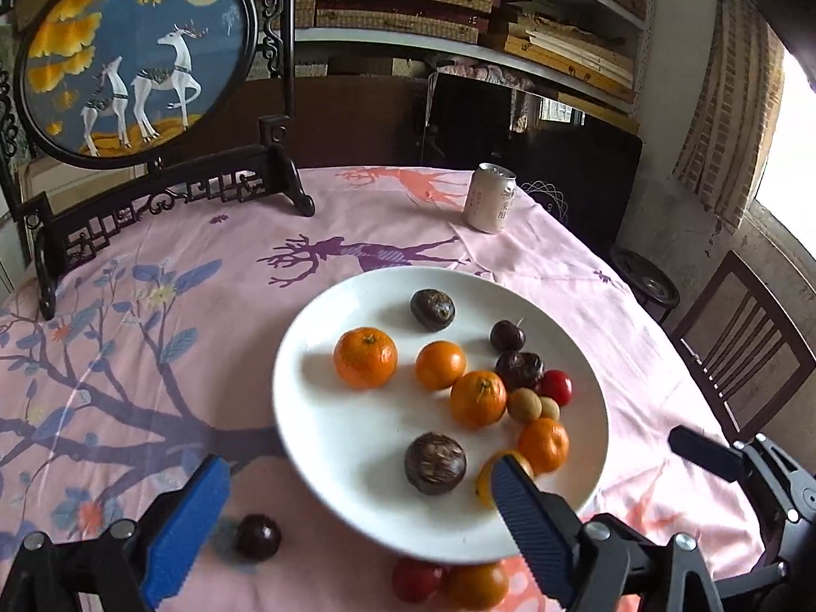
### If you spun the picture half a turn, which of the orange fruit near (363, 354) or the small red fruit near (414, 579) would sit higher in the frame?
The small red fruit.

### Which of the small red fruit near (414, 579) or the dark wrinkled round fruit near (437, 460) would a wiper moving downward from the image's top border reach sooner?
The dark wrinkled round fruit.

### With fake shallow focus locked on the nearest part of the scene, which of the orange fruit near (363, 354) or the small red fruit near (414, 579) would look crisper?
The small red fruit.

### If the camera faces along -z, as in OpenGL, which would have the larger z coordinate, the orange fruit near (363, 354) or the small red fruit near (414, 579)?
The small red fruit.

